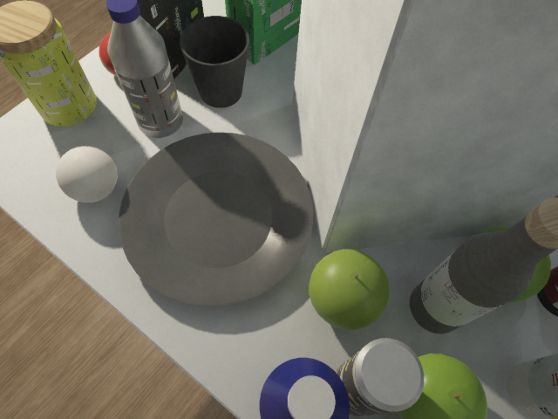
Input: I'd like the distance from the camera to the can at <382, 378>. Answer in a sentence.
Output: Measured from the camera, the can at <382, 378> is 12.9in away.
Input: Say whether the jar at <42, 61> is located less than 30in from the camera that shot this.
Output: yep
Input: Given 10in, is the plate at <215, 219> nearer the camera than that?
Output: nope
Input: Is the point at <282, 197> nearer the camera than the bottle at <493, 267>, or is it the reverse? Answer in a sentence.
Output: The point at <282, 197> and the bottle at <493, 267> differ in depth, and the closer of them is the bottle at <493, 267>.
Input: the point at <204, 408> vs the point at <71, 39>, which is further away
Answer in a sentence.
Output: Between the point at <204, 408> and the point at <71, 39>, the more distant from the lens is the point at <71, 39>.
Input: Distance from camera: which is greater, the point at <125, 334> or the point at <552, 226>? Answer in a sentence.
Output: Between the point at <125, 334> and the point at <552, 226>, the one lying at greater depth is the point at <125, 334>.
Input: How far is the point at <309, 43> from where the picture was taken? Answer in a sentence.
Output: The distance from the camera to the point at <309, 43> comes out to 17.9in.
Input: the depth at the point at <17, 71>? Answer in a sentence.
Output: The depth at the point at <17, 71> is 19.2in.
